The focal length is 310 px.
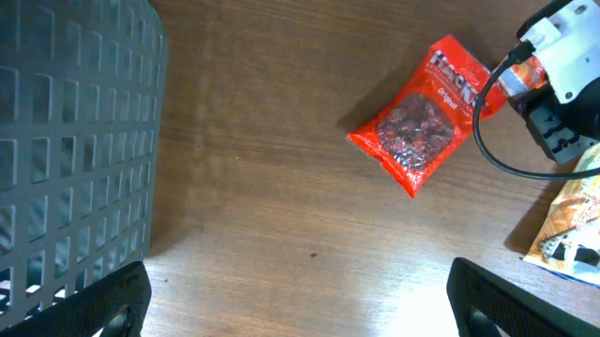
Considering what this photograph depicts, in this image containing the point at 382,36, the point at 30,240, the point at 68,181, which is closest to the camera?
the point at 30,240

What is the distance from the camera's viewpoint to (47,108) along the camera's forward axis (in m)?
0.18

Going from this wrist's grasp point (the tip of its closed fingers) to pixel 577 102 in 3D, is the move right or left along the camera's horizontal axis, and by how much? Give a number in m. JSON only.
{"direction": "right", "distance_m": 0.236}

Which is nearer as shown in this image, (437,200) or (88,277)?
(88,277)

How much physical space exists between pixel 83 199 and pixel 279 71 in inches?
9.78

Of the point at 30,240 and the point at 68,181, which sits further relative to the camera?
the point at 68,181

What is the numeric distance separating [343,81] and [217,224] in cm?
24.6

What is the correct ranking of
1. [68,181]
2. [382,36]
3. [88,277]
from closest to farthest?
[68,181] → [88,277] → [382,36]

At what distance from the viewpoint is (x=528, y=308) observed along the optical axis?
0.07m

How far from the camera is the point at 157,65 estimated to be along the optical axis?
0.34 meters

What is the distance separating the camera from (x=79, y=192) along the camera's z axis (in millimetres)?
228

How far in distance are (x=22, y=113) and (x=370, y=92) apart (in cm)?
32.8

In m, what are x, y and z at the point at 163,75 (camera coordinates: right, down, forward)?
(-0.167, -0.114, 0.368)

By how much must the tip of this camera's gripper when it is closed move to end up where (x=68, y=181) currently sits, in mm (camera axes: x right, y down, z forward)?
(-164, -25, 119)

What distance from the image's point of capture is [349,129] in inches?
15.18

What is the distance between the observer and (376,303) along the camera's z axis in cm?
41.6

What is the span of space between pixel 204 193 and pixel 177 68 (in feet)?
0.53

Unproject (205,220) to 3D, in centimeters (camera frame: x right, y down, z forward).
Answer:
(-12.6, 6.8, 40.3)

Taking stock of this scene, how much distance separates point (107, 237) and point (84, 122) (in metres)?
0.12

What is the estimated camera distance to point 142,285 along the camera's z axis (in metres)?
0.09

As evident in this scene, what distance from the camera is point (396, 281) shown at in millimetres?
411

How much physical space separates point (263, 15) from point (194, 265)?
0.34m

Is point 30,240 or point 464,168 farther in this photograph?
point 464,168

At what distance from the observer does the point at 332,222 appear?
0.40 meters

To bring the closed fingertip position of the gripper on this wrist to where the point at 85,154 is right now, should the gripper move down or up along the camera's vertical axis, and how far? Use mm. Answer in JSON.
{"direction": "up", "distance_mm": 45}

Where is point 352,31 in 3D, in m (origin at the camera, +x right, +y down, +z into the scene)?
(0.064, -0.168, 0.370)

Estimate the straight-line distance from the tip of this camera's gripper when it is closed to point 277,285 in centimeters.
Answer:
34.4
